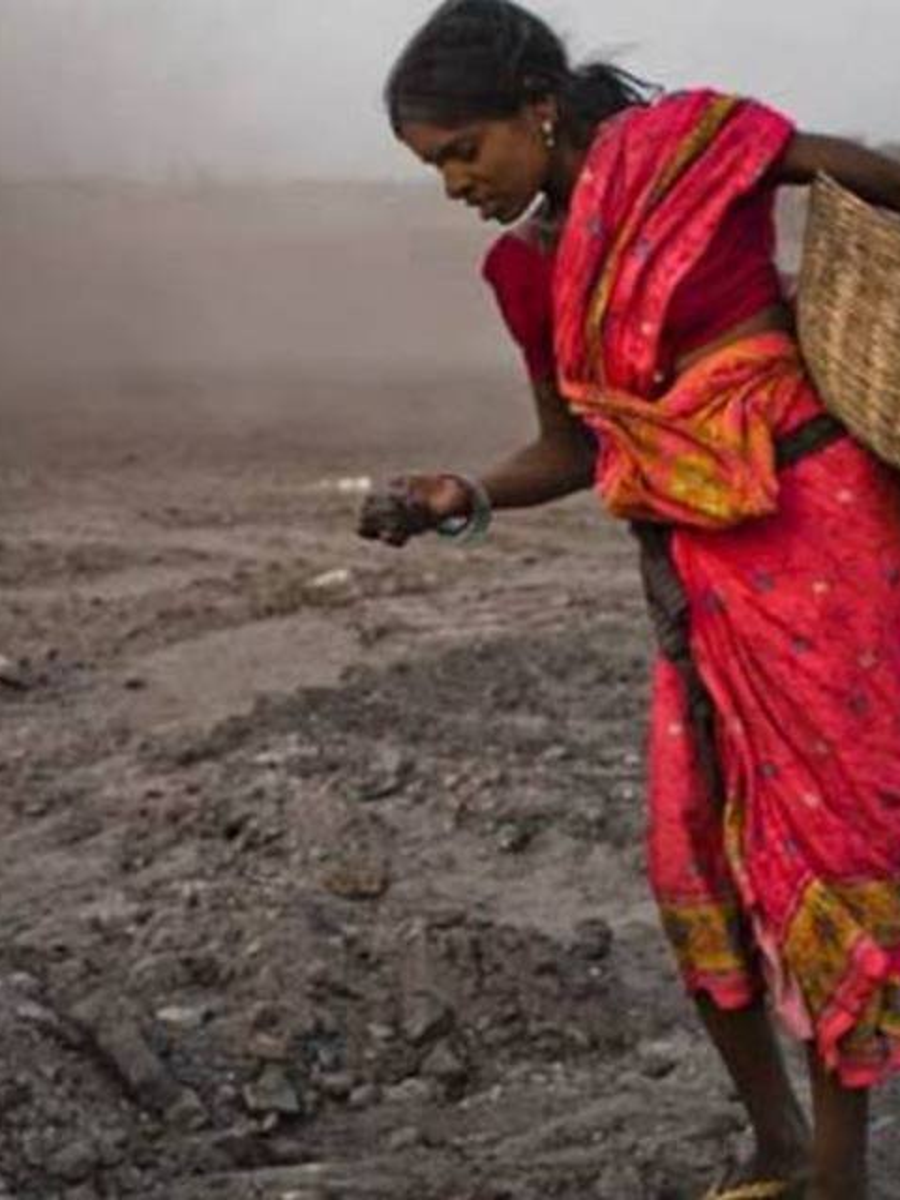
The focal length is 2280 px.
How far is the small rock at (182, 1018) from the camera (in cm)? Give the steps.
Endpoints: (153, 1014), (211, 1014)
Actual span ≈ 9.6 cm
Span in the image = 211 - 153 = 58 px
Depth = focal length * actual span / span in the image = 2280 * 9.6 / 58 = 377.4 cm
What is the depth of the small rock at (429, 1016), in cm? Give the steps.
Endpoints: (422, 992), (422, 1045)
Actual span ≈ 8.7 cm
Span in the image = 1045 - 992 = 53 px
Depth = focal length * actual span / span in the image = 2280 * 8.7 / 53 = 374.3 cm
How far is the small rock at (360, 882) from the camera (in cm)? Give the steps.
Endpoints: (320, 882), (392, 878)
Actual span ≈ 14.0 cm
Span in the image = sqrt((392 - 320)^2 + (882 - 878)^2) = 72 px
Depth = focal length * actual span / span in the image = 2280 * 14.0 / 72 = 443.3 cm
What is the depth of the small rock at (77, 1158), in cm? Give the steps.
Endpoints: (48, 1162), (101, 1162)
Actual span ≈ 7.7 cm
Span in the image = 101 - 48 = 53 px
Depth = focal length * actual span / span in the image = 2280 * 7.7 / 53 = 331.2 cm
